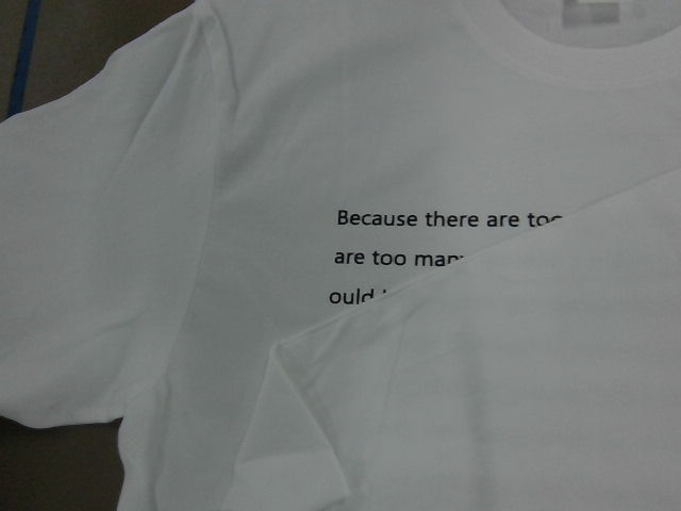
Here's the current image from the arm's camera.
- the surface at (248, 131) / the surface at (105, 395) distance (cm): 18
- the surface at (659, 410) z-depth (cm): 24
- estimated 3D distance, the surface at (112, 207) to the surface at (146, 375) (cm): 11
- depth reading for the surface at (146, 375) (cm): 28
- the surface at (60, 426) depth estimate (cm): 29
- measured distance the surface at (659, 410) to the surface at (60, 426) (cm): 33
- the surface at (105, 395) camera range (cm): 28
